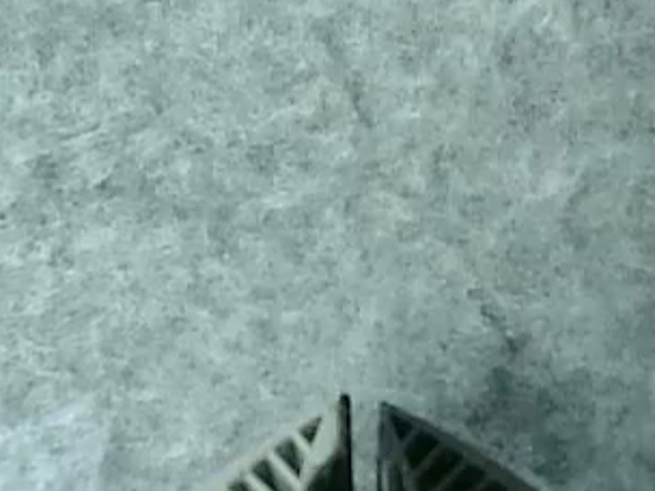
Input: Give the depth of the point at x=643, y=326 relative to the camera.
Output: 0.140 metres
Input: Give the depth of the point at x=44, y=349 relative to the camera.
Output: 0.154 metres
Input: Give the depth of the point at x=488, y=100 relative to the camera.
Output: 0.154 metres
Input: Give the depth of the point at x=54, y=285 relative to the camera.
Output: 0.157 metres
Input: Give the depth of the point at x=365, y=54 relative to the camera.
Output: 0.160 metres
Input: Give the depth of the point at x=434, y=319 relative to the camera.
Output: 0.146 metres
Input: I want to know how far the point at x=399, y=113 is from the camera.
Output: 0.156 metres
